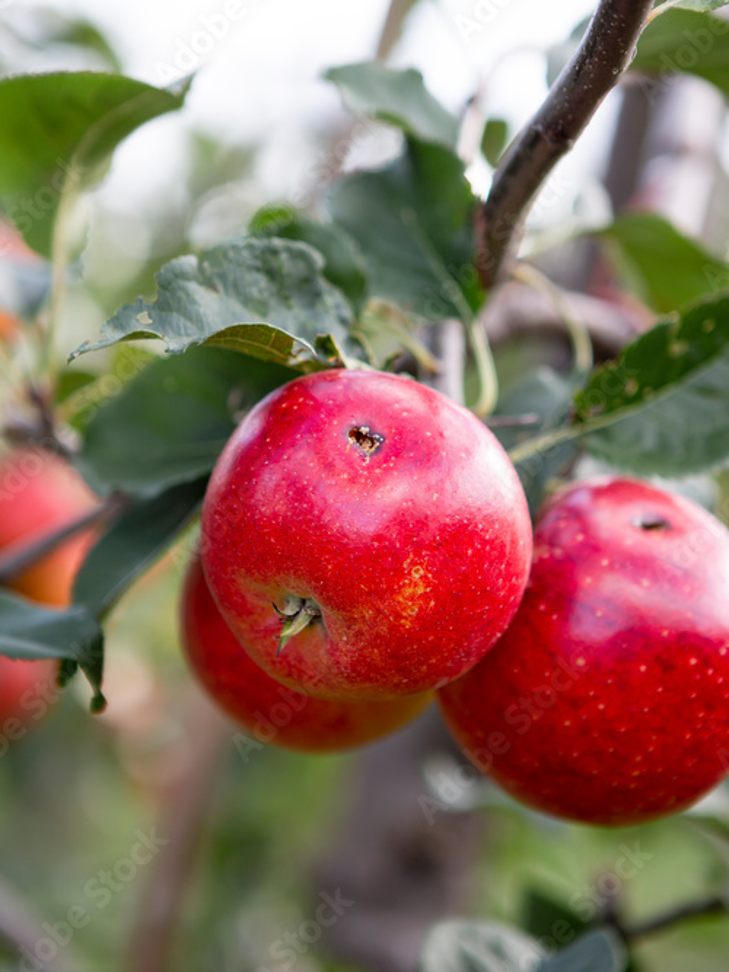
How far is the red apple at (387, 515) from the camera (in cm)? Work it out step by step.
Opposite edges: (200, 538), (533, 540)
True size: about 5.6 cm
Apparent size = sqrt((533 - 200)^2 + (540 - 538)^2) = 333 px
Focal length: about 2530 px
Depth = focal length * true size / apparent size = 2530 * 5.6 / 333 = 42.5 cm
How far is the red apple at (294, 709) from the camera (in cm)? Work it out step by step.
Opposite edges: (185, 574), (421, 713)
True size: about 5.3 cm
Apparent size = sqrt((421 - 185)^2 + (713 - 574)^2) = 274 px
Depth = focal length * true size / apparent size = 2530 * 5.3 / 274 = 48.9 cm
